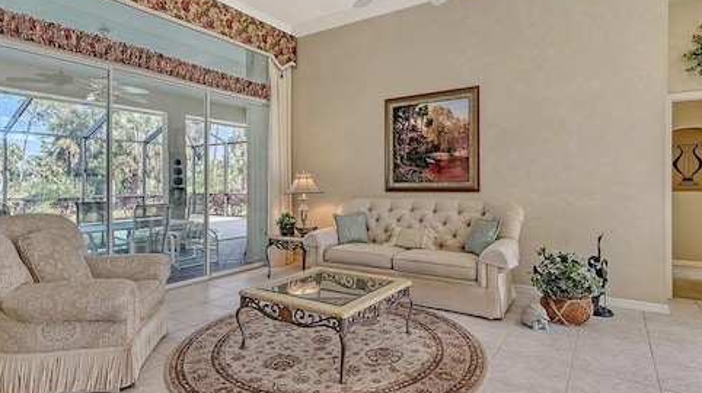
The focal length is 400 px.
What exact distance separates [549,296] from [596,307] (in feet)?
2.01

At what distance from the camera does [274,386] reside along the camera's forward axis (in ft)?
7.80

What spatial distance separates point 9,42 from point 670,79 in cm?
601

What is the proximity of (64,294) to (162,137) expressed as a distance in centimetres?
260

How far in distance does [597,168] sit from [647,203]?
0.49 meters

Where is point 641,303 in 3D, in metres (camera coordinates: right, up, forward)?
(2.64, -0.96, 3.77)

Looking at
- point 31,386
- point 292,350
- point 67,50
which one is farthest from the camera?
point 67,50

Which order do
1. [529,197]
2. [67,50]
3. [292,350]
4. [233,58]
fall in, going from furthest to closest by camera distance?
[233,58] → [529,197] → [67,50] → [292,350]

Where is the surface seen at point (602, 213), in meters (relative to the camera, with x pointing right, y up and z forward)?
(2.38, -0.15, 3.88)

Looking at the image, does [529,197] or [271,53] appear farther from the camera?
[271,53]

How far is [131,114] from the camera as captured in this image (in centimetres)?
415

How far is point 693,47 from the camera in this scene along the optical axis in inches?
153

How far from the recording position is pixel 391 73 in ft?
16.5

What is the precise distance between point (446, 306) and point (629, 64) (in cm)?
278

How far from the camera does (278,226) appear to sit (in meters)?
5.39

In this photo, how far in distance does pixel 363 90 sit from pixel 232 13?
6.28 ft

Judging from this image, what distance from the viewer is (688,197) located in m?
5.63

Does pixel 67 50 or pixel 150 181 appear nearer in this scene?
pixel 67 50

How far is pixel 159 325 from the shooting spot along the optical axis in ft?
9.57

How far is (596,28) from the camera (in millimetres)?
3799

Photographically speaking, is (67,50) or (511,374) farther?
(67,50)

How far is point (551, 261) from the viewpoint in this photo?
350 centimetres

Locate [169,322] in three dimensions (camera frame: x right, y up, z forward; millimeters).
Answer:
(-1512, -1041, 3372)
